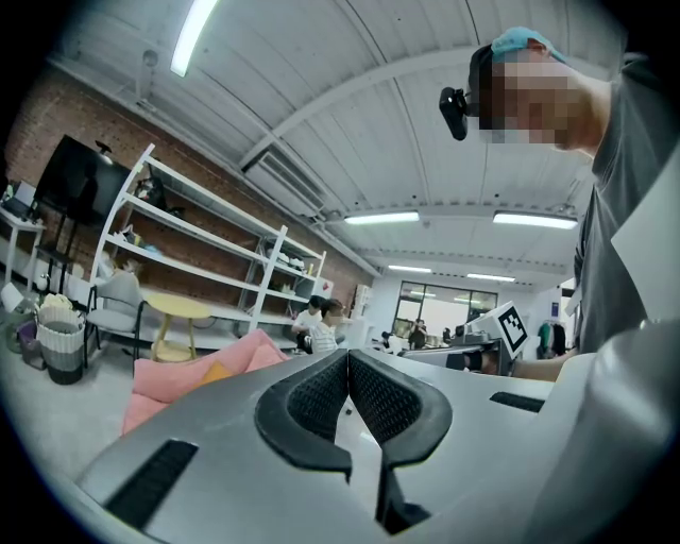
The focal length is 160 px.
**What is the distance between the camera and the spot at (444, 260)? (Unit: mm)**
~3761 mm.

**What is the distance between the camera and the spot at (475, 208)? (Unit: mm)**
~1870 mm.

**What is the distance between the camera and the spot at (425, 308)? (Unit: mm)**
~5601 mm.

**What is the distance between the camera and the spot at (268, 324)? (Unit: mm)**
~2834 mm.

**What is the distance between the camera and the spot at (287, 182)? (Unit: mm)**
~2151 mm.

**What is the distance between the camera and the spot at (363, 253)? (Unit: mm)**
~4986 mm.

